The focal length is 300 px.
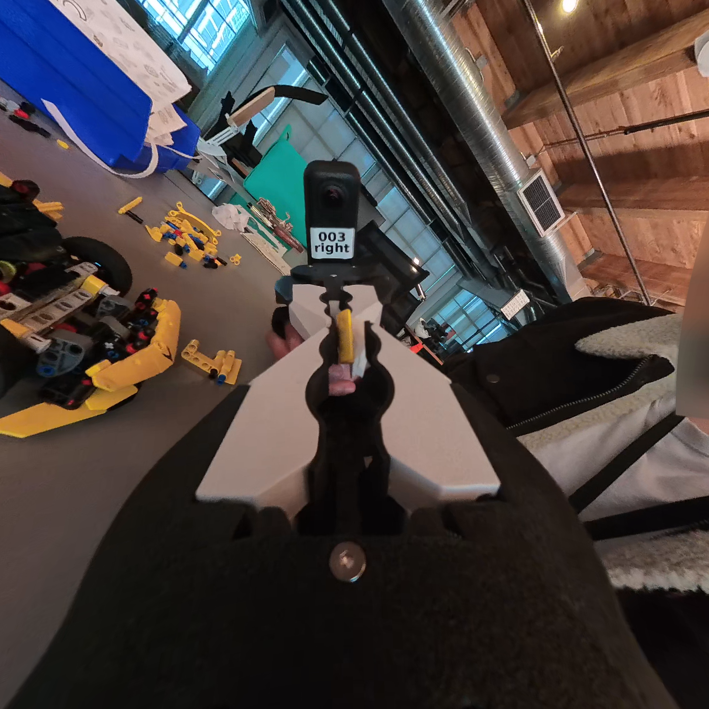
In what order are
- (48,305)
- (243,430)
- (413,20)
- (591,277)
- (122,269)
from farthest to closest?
(591,277) → (413,20) → (122,269) → (48,305) → (243,430)

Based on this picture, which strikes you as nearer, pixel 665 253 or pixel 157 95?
pixel 157 95

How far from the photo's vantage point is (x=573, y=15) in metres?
2.48

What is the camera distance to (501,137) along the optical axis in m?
3.15

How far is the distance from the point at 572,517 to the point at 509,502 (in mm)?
12

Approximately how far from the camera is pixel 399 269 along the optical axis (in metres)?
1.34

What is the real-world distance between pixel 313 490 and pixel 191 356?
0.20 meters

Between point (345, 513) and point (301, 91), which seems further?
point (301, 91)

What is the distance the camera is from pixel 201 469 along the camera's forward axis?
69 mm

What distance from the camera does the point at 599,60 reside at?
2565 millimetres

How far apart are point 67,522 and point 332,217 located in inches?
9.54

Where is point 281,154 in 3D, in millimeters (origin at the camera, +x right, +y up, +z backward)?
(-302, 826, -1227)

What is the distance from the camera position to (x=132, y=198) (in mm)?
370

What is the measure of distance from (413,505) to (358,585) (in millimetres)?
27

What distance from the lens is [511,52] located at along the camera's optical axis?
10.278ft

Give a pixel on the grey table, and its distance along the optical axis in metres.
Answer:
(215, 291), 0.356 metres

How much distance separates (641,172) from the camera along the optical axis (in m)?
3.07

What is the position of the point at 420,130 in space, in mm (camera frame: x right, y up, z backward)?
(1021, 3454, -4580)
